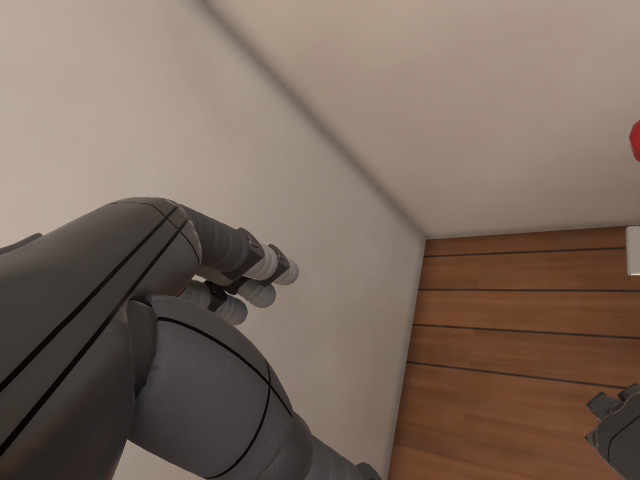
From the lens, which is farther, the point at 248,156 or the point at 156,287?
the point at 248,156

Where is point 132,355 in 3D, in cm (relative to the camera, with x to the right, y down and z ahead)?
(-2.9, 1.8, 6.9)

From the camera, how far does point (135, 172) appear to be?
547mm

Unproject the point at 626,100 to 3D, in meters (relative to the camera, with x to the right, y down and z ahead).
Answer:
(0.429, -0.195, 0.623)

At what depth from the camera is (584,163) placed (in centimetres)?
75.9

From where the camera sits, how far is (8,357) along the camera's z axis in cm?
5.2

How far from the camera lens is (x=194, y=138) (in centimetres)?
61.8

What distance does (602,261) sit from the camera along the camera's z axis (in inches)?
35.05

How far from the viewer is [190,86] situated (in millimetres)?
618

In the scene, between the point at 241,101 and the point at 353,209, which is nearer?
the point at 241,101

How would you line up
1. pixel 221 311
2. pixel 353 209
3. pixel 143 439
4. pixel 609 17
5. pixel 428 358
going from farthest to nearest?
1. pixel 428 358
2. pixel 353 209
3. pixel 609 17
4. pixel 221 311
5. pixel 143 439

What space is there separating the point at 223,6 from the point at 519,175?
0.586m

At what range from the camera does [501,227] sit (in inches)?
40.06

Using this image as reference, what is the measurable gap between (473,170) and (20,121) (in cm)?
71.8

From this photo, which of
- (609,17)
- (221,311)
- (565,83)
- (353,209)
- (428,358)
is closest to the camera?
(221,311)

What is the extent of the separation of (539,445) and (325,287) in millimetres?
484

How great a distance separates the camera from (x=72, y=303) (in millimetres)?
63

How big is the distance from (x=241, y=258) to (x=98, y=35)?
50.8 cm

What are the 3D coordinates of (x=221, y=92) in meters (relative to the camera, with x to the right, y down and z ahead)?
(-0.146, -0.219, 0.661)

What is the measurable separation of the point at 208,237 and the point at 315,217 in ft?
2.260

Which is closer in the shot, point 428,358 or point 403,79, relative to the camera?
point 403,79

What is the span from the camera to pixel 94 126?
511mm

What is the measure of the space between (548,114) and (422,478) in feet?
2.381
